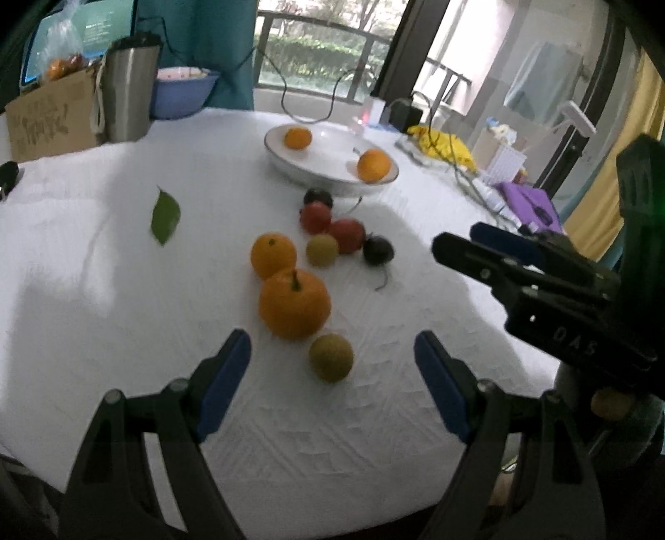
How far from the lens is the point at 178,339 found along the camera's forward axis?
131mm

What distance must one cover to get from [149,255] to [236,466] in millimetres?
158

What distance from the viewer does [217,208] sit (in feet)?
0.698

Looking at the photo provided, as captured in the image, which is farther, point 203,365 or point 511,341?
point 511,341

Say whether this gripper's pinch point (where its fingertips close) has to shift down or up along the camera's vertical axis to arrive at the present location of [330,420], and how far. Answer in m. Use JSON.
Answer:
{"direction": "down", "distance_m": 0.053}

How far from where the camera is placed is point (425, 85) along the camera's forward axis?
164.3cm

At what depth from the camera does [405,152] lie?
1.464 feet

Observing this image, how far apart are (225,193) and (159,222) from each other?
7.3 centimetres

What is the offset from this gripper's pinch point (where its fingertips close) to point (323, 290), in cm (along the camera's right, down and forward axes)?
(-0.4, -2.1, 2.0)

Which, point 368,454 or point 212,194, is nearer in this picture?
point 368,454

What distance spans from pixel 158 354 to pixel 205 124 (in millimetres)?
369

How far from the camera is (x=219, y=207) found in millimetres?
214

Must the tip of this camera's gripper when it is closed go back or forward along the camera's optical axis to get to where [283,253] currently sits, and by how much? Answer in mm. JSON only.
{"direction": "forward", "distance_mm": 31}

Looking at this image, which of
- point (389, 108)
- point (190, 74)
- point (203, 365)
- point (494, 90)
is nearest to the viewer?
point (203, 365)

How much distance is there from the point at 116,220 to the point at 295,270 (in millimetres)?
180

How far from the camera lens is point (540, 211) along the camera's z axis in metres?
0.403

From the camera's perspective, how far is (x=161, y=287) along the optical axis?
0.487 feet

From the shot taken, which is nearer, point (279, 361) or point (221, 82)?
point (279, 361)

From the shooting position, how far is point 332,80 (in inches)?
62.08

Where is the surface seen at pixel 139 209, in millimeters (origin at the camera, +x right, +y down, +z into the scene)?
(-178, -55, 183)

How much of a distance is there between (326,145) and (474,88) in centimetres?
210.2

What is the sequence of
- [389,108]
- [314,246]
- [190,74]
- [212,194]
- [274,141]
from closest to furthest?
1. [314,246]
2. [212,194]
3. [274,141]
4. [190,74]
5. [389,108]

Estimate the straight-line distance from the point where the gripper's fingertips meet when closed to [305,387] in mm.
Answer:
39

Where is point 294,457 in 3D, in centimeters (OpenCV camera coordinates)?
(-1.9, 10.2, 10.8)

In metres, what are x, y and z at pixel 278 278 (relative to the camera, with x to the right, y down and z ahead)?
(-0.031, 0.006, 0.146)

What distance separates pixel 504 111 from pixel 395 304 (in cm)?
205.4

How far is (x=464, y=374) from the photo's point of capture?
0.077 m
